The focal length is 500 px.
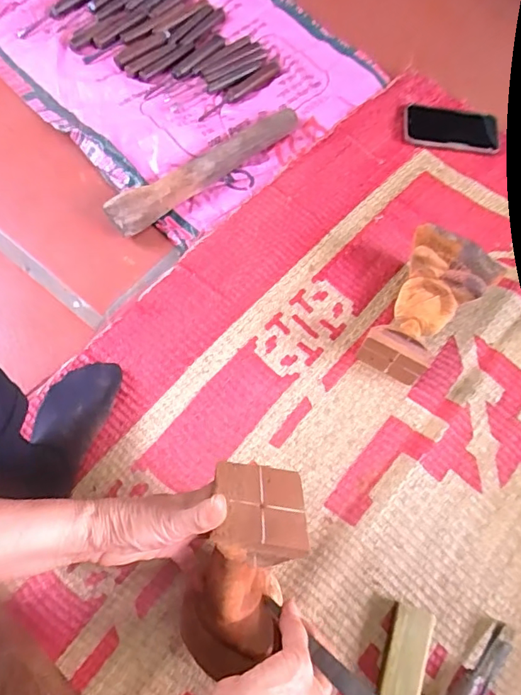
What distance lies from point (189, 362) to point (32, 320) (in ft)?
0.724

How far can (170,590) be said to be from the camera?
0.539 meters

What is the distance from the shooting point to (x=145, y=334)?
0.647 meters

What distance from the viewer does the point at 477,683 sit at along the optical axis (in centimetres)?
49.5

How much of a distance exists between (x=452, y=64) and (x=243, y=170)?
1.216 feet

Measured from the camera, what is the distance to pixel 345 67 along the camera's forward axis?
81.6cm

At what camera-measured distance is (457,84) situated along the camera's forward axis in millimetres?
781

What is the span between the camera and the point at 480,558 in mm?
550

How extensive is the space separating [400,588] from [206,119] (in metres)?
0.694

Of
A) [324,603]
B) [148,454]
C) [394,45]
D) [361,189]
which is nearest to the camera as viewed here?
[324,603]

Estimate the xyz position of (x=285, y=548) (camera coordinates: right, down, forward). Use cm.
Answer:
(1.9, 15.2, 37.8)

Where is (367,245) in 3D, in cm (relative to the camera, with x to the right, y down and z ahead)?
(14.6, -14.0, 68.5)

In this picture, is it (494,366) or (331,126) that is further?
(331,126)

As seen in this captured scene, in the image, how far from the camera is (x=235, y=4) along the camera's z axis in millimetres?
860

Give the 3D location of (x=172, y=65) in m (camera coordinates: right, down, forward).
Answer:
(-0.143, -0.455, 0.808)

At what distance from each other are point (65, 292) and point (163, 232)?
15.7 centimetres

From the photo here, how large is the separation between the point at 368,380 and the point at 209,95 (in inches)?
20.33

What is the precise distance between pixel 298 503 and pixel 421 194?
0.503 meters

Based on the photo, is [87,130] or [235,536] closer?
[235,536]

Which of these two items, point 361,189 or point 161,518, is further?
point 361,189

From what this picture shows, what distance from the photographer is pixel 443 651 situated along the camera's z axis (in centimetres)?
51.7

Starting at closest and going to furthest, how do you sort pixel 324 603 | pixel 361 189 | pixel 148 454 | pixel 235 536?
pixel 235 536 → pixel 324 603 → pixel 148 454 → pixel 361 189

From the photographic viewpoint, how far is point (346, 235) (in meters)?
0.699
